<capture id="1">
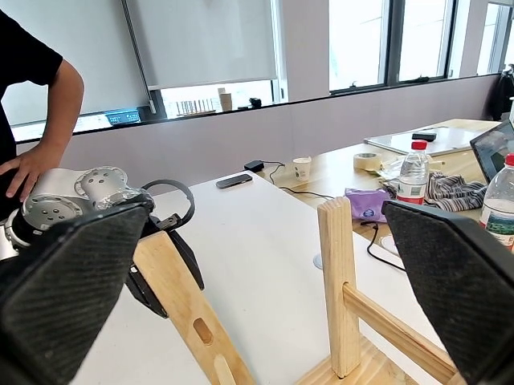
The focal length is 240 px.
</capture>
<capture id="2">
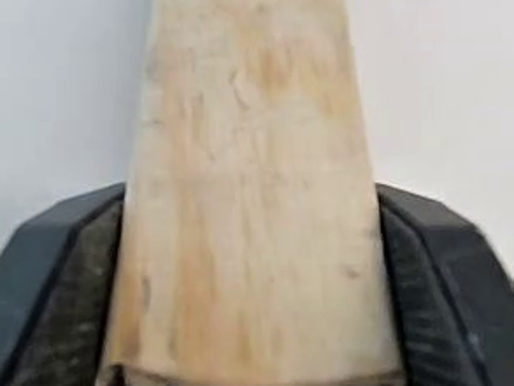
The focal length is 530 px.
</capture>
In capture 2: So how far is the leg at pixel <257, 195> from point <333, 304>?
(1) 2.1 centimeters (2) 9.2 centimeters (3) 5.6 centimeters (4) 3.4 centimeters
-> (1) 2.1 centimeters
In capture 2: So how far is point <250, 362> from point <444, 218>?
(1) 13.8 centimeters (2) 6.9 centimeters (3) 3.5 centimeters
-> (3) 3.5 centimeters
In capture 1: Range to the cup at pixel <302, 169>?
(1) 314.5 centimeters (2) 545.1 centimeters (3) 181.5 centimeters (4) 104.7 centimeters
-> (4) 104.7 centimeters
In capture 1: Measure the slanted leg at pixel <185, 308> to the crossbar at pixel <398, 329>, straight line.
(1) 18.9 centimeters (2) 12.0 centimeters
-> (1) 18.9 centimeters
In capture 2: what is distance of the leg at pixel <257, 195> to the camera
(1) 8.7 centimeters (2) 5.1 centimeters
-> (1) 8.7 centimeters
